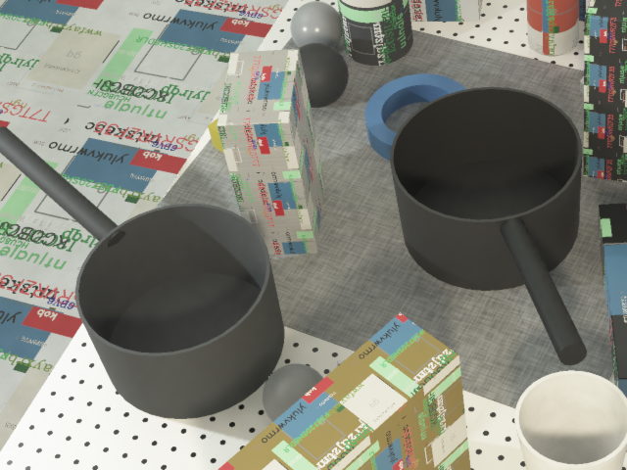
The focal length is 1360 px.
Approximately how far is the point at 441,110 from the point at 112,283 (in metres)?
0.345

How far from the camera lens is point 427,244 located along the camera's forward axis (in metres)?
1.213

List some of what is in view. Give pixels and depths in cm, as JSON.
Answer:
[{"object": "box", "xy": [272, 149], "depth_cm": 118.5}]

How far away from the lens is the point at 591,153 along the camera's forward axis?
1276 mm

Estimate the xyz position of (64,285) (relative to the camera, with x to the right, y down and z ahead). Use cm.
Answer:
(-43.5, 8.8, 237.5)

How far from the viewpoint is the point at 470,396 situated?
3.787ft

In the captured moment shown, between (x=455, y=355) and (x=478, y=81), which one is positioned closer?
(x=455, y=355)

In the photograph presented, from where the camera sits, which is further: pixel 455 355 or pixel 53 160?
pixel 53 160

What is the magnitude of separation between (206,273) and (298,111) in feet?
0.613

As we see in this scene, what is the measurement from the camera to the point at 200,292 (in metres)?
1.268

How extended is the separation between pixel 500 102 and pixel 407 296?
204mm

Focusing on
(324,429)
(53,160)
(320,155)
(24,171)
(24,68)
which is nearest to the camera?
(324,429)

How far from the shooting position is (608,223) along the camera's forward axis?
3.963 feet

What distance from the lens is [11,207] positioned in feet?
8.286

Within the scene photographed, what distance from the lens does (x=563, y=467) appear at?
0.965 meters

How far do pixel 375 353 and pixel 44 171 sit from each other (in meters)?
0.413

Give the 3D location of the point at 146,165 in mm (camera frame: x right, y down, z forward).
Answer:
(-313, -129, 2548)

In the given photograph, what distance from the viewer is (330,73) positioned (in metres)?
1.375
